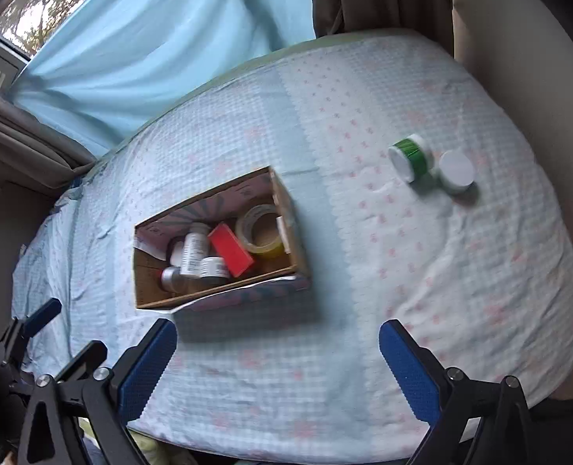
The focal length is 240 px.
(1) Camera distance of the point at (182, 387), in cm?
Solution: approx. 37.4 cm
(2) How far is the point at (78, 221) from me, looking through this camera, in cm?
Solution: approx. 71.5 cm
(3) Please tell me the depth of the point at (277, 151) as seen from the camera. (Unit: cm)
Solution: approx. 46.8 cm
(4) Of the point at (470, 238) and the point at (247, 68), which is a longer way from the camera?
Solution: the point at (247, 68)
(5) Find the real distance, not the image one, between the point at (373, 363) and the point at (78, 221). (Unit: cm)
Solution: approx. 109.7 cm
